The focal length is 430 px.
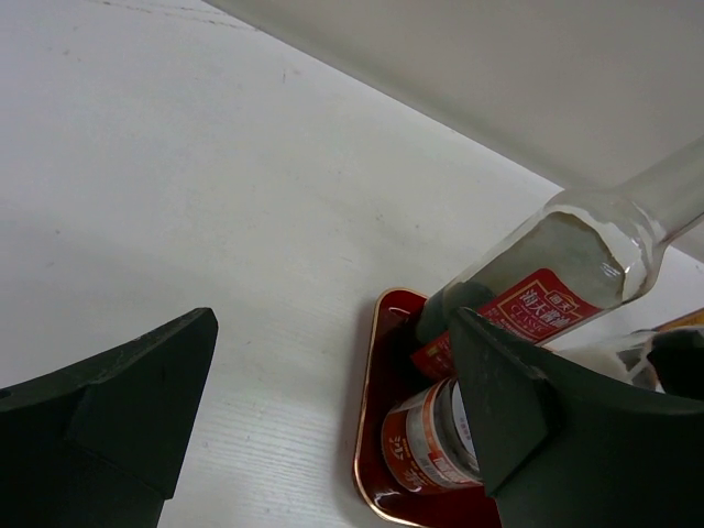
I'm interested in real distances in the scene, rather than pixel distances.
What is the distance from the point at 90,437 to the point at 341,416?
22.7cm

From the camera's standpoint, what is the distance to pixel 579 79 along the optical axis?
512 mm

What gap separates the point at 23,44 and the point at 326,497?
408 millimetres

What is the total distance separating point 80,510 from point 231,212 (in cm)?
27.9

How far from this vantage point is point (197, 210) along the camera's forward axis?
1.067ft

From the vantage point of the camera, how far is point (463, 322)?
0.433 feet

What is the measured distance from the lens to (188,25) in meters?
0.437

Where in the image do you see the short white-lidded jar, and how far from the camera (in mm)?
(424, 440), 240 mm

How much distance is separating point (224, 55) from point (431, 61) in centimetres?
25.1

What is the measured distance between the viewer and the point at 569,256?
0.666 feet

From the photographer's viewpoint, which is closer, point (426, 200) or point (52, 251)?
point (52, 251)

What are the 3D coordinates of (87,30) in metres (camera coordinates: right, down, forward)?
(-0.226, -0.212, 0.374)

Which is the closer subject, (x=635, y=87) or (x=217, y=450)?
(x=217, y=450)

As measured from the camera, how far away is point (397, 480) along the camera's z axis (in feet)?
0.877

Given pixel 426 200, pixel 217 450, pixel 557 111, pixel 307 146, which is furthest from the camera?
pixel 557 111

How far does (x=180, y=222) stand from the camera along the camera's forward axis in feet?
1.030

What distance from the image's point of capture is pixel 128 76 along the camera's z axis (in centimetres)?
36.6

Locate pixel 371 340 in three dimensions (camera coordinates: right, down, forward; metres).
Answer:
(0.020, 0.051, 0.310)
